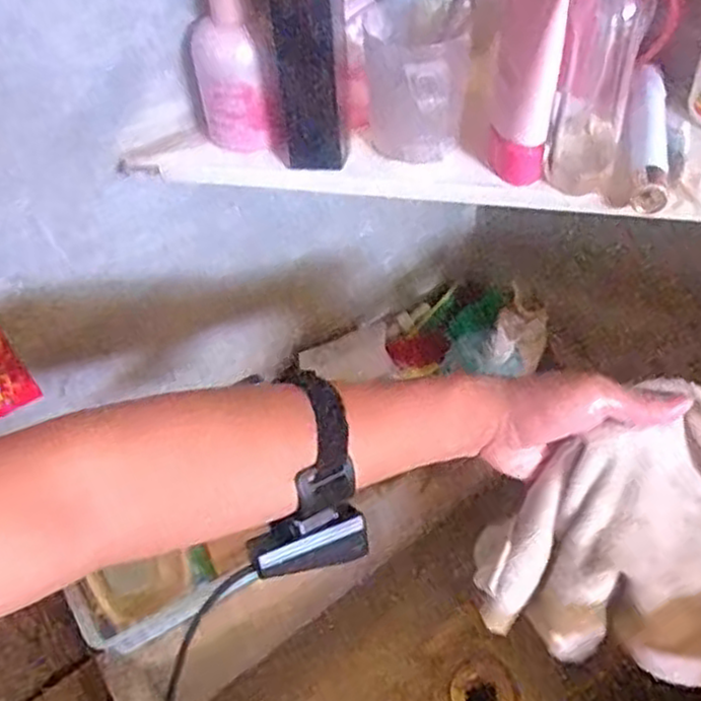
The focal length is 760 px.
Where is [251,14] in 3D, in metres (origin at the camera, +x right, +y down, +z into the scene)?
(-0.066, -0.223, 0.494)

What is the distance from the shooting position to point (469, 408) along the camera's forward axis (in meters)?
0.461

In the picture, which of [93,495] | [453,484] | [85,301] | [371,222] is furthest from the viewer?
[453,484]

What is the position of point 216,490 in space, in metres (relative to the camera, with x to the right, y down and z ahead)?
(-0.070, 0.073, 0.400)

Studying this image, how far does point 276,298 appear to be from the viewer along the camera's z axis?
2.586 ft

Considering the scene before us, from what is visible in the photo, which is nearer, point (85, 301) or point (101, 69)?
point (101, 69)

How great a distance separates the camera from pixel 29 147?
526 millimetres

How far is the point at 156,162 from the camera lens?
552 mm

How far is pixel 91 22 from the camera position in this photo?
1.617 feet

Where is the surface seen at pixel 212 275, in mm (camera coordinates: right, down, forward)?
(-130, -71, 715)

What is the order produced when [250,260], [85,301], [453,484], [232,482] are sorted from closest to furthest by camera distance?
[232,482] < [85,301] < [250,260] < [453,484]

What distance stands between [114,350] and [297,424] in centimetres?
33.5

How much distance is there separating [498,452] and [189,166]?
0.987ft

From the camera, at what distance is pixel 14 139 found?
1.690 ft

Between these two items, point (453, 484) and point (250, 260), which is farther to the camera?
point (453, 484)

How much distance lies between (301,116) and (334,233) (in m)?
0.283

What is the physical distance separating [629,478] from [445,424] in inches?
4.57

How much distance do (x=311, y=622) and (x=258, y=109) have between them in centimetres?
63.5

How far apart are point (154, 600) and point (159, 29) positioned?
20.23 inches

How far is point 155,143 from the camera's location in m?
0.567

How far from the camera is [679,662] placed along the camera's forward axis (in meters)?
0.550

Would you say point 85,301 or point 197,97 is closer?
point 197,97

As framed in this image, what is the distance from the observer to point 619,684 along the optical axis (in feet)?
2.745
